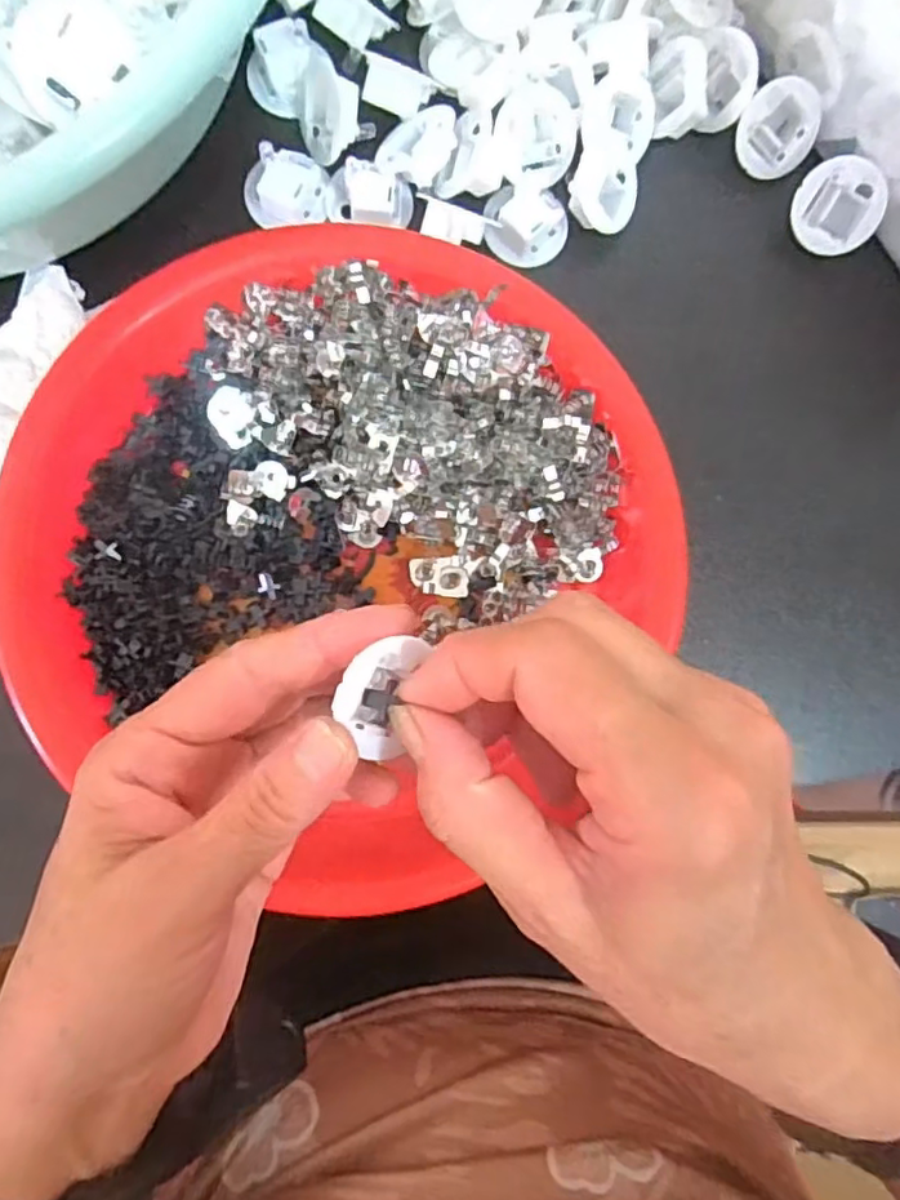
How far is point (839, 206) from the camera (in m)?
0.286
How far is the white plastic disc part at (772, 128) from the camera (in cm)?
29.4
